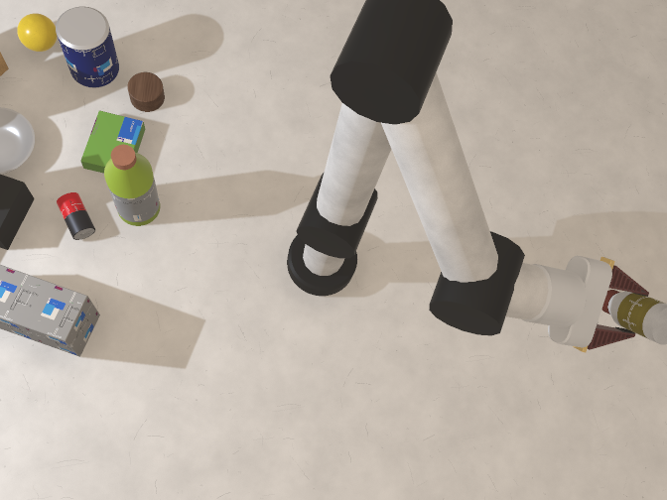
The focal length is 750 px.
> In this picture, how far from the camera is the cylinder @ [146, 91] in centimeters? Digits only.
116.2
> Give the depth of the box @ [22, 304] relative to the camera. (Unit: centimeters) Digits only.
96.6
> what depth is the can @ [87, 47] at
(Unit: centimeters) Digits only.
109.0
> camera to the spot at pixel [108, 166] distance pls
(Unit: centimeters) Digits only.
100.6
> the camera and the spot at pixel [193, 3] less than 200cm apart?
Yes.
